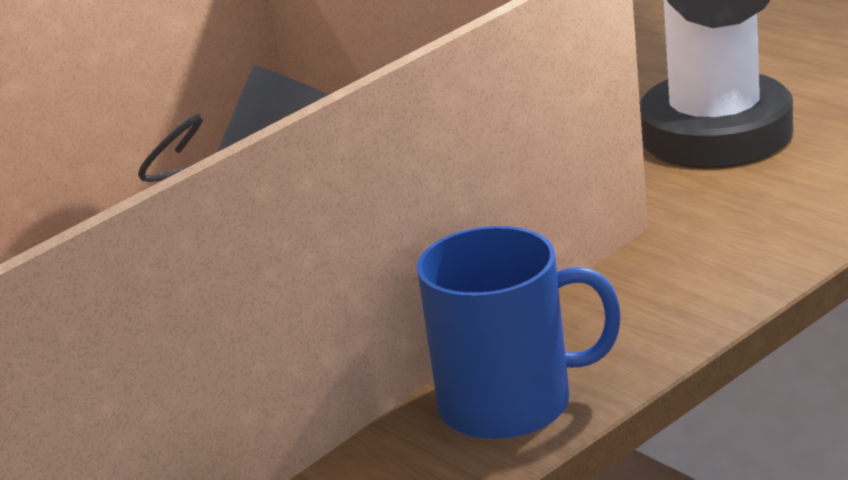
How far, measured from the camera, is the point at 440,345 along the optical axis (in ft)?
3.204

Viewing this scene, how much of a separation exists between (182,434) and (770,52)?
0.774 m

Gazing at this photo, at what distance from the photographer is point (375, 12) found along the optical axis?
1.298 metres

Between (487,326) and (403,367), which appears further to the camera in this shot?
(403,367)

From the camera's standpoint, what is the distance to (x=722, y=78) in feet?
4.139

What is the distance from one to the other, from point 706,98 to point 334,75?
320 millimetres

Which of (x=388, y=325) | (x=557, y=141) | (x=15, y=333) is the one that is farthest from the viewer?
(x=557, y=141)

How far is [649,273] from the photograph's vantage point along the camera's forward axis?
3.751ft

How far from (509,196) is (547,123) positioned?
2.25 inches

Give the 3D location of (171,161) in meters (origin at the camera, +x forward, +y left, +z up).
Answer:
(1.355, 0.215, 0.067)

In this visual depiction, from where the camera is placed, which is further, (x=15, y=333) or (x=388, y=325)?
(x=388, y=325)

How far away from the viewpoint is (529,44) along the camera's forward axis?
1.046 metres

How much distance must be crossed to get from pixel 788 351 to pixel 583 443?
96.9 cm

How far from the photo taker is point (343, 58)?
1353mm

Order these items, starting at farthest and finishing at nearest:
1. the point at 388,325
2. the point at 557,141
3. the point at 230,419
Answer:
1. the point at 557,141
2. the point at 388,325
3. the point at 230,419

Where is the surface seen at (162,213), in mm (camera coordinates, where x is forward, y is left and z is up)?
(855, 140, 14)

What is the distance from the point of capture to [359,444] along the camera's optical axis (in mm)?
1004

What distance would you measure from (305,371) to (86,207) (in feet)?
1.334

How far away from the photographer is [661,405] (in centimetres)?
101.5

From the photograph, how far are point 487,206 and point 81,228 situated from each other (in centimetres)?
32.0

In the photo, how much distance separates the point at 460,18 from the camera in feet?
4.041

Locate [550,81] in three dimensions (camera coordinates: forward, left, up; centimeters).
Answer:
(107.2, -8.5, 10.7)

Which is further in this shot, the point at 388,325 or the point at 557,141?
the point at 557,141
